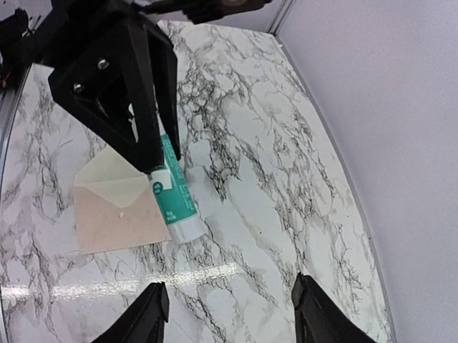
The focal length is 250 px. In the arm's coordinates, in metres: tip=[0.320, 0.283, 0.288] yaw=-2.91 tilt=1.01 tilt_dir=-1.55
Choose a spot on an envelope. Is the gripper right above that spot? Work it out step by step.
Envelope: pixel (118, 216)
Spot straight below the gripper: (165, 296)
Error right in the picture: about -0.080 m
Error up in the picture: about 0.113 m
Picture right, in the arm's axes = (cos(yaw), sin(yaw)) = (cos(-2.91), sin(-2.91)) = (-0.973, -0.230)
Picture up, in the arm's axes = (-sin(yaw), cos(yaw)) = (0.230, -0.973)
Move = error right * picture right + error up * picture up = -0.080 * (-0.973, -0.230) + 0.113 * (0.230, -0.973) = (0.104, -0.092) m
Goal = tip + move = (0.320, 0.283) + (0.104, -0.092) = (0.424, 0.191) m
Distance to move = sqrt(0.104^2 + (-0.092)^2) = 0.139 m
Lined up (within 0.02 m)? 0.139 >= 0.02, so no
